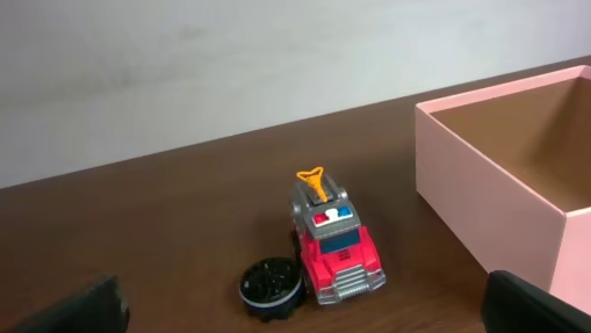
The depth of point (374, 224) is thirty-eight centimetres.
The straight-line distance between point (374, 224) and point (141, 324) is twenty-three centimetres.
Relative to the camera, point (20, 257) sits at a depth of forty-four centimetres.
